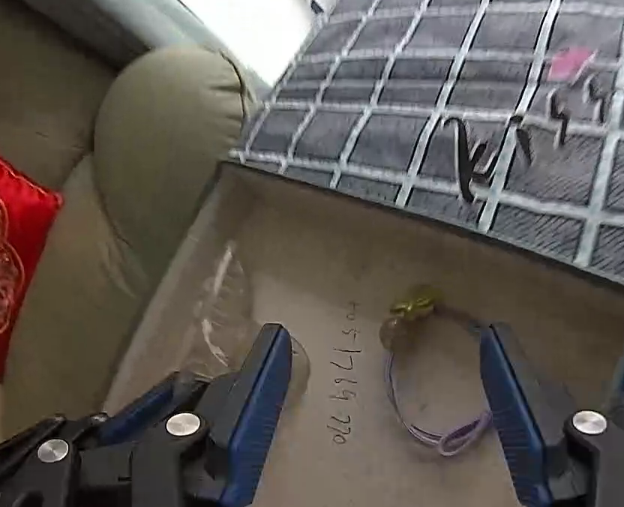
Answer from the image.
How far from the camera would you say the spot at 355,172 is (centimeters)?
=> 22.7 cm
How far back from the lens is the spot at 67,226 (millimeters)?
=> 672 mm
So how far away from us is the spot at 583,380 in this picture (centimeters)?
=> 12.5 cm
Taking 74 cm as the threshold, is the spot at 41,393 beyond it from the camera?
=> no
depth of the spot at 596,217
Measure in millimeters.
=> 146 mm
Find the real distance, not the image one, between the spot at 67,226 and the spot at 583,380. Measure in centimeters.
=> 73.4 cm
